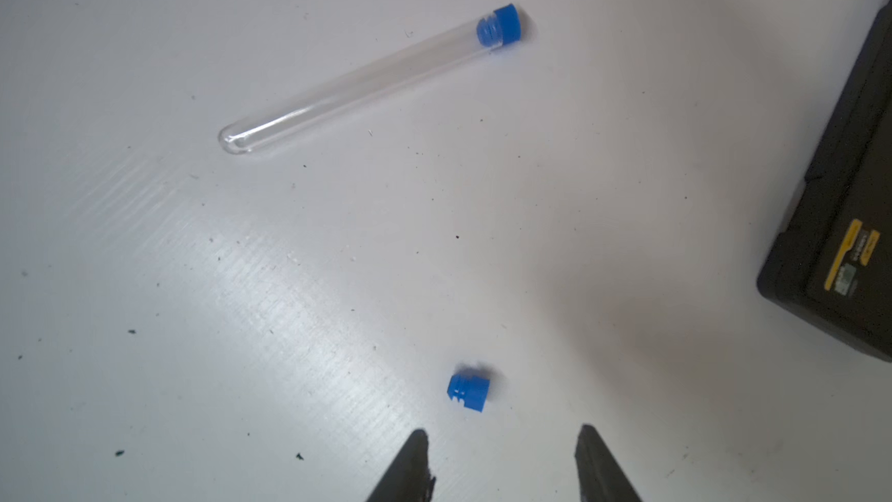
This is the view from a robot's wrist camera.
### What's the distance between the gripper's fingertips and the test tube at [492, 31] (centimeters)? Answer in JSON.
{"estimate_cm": 18.4}

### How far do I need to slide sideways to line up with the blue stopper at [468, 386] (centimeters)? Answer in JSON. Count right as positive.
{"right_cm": -1.6}

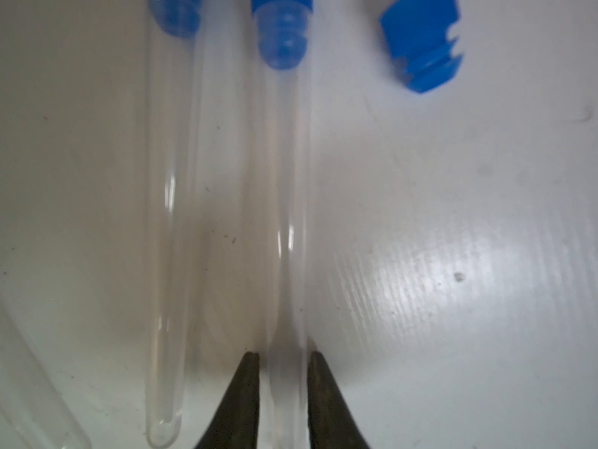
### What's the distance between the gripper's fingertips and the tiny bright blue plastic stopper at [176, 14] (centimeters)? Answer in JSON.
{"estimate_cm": 11.1}

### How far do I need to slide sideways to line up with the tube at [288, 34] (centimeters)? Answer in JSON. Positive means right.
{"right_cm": 0.1}

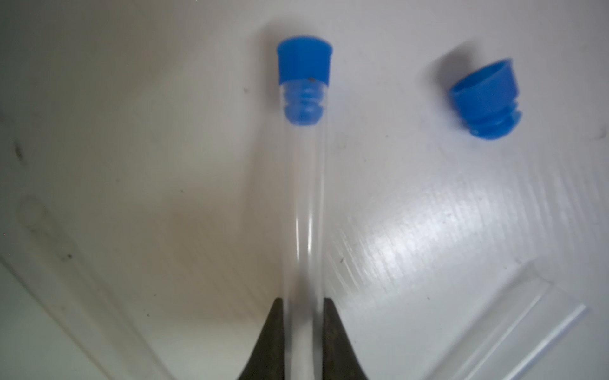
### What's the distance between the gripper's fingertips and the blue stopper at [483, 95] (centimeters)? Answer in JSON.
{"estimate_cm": 9.9}

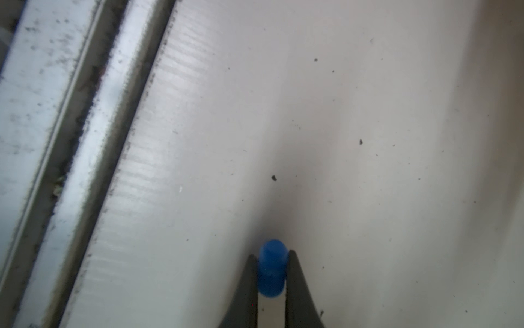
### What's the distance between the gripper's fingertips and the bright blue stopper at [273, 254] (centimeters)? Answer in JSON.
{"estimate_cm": 1.8}

